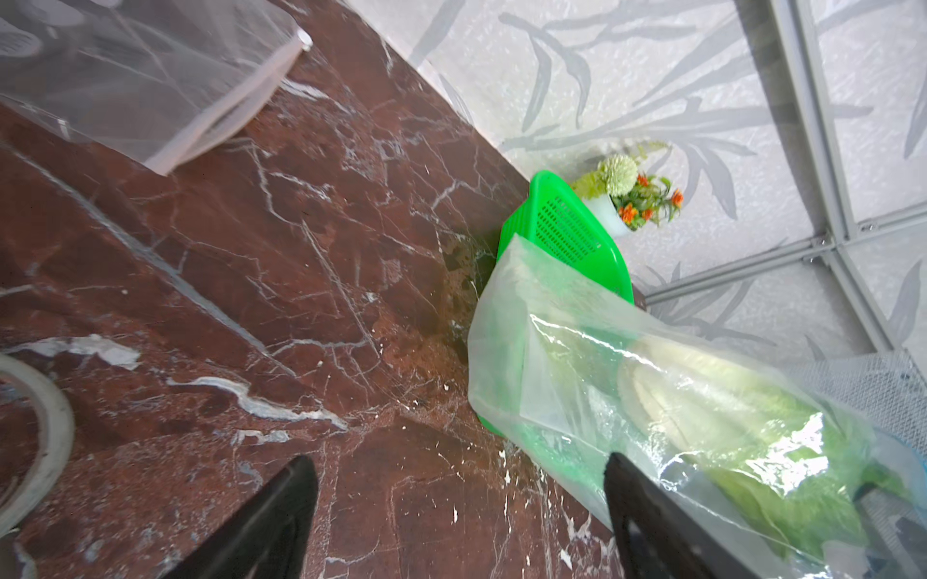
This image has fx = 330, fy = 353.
Operator: In the gripper's camera frame: up or down to point at the bag seen at x=149, y=77?
Robot: Up
